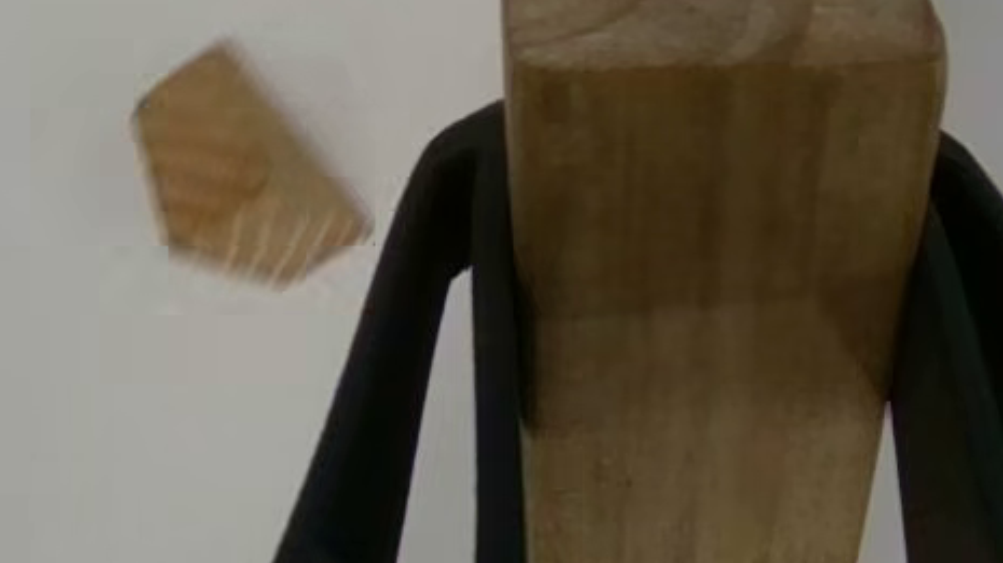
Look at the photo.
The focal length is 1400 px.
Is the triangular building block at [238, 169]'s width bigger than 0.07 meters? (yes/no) No
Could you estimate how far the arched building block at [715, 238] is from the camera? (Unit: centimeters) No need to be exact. 10 centimeters from the camera.
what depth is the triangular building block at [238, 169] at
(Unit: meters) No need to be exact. About 0.26 meters from the camera.
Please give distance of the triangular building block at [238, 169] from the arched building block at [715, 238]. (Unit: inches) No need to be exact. It's about 7 inches.
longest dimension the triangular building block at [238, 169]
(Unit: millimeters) Estimated 48 millimeters.
